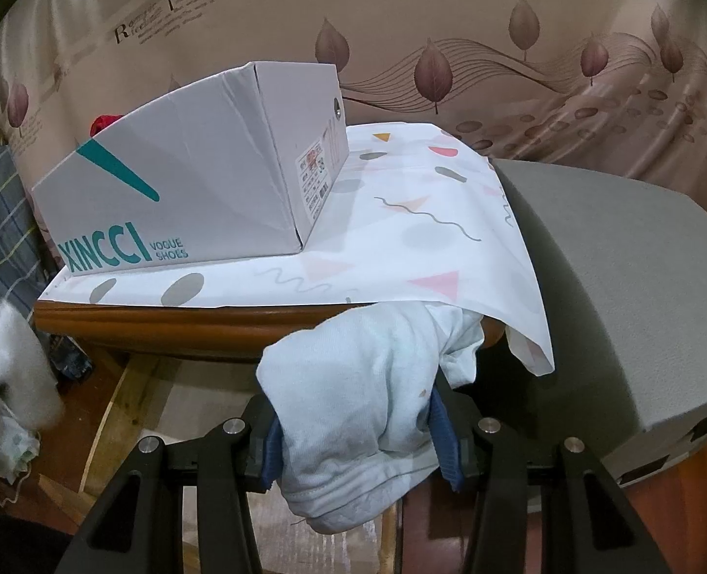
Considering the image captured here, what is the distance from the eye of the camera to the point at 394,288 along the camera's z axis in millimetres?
144

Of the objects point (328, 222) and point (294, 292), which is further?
point (328, 222)

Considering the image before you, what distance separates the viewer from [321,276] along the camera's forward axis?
160 millimetres

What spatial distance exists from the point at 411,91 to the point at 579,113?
273mm

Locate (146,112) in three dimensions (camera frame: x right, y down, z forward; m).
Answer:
(-0.118, -0.099, 0.119)

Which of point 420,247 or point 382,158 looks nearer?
point 420,247

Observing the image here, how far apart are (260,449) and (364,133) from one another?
0.43 m

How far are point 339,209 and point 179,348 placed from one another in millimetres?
150

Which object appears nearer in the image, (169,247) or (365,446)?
(365,446)

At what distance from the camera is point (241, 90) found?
11.8cm

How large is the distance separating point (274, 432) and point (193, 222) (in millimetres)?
147

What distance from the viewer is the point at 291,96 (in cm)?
15.9

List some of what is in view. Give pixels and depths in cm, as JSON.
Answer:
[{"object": "shoebox", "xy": [192, 179], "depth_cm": 15.0}, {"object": "pale blue underwear", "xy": [363, 409], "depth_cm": 9.0}, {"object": "patterned cloth", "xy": [387, 253], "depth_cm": 16.8}, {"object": "leaf-print curtain", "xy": [509, 57], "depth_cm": 30.8}]

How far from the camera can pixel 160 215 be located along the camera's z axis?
0.17 meters

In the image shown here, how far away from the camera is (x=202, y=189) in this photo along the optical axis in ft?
0.51

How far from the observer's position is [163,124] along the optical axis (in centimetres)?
12.5

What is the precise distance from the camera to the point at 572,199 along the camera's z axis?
0.27 m

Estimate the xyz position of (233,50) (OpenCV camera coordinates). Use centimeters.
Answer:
(-20.1, -39.1, 35.2)
